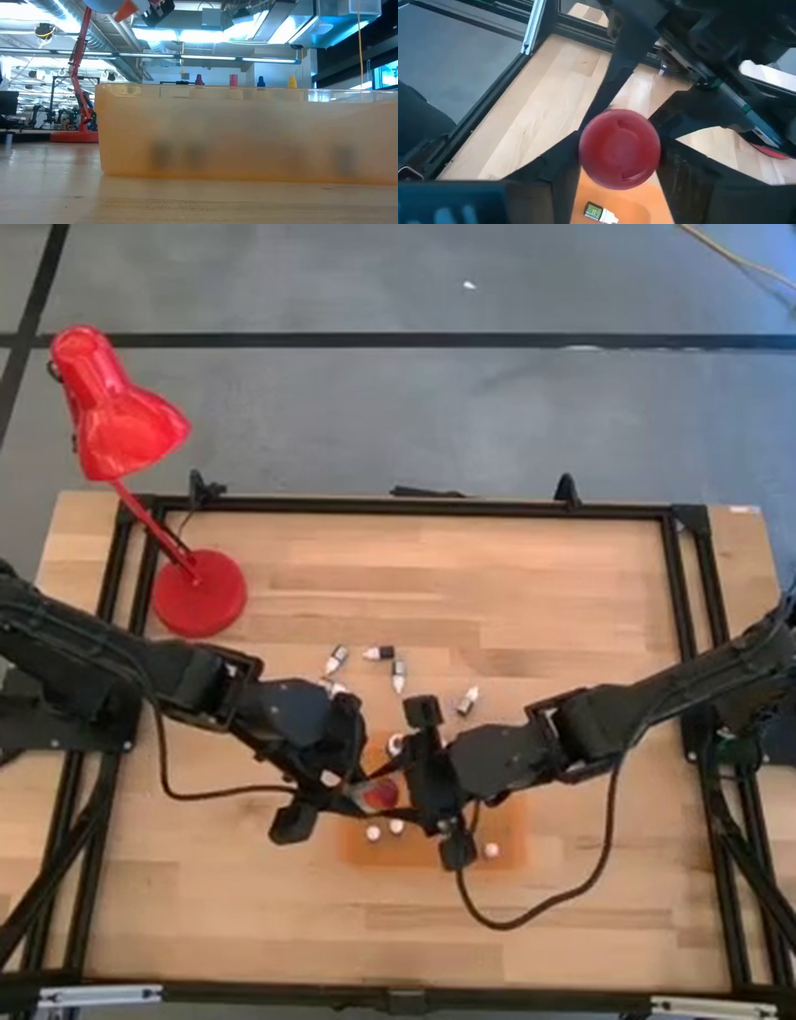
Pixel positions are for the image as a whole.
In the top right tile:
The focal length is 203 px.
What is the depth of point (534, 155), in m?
0.324
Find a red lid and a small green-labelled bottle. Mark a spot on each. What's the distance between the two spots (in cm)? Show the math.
Red lid: at (618, 148), depth ≈ 8.9 cm
Small green-labelled bottle: at (600, 212), depth ≈ 27.8 cm
Difference across the image ≈ 12.4 cm
Depth difference = 27.8 - 8.9 = 18.9 cm
Straight-line distance = √(difference across the image² + depth difference²) = √(12.4² + 18.9²) = 22.6 cm
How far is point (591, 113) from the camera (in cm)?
12.5
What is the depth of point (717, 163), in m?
0.073
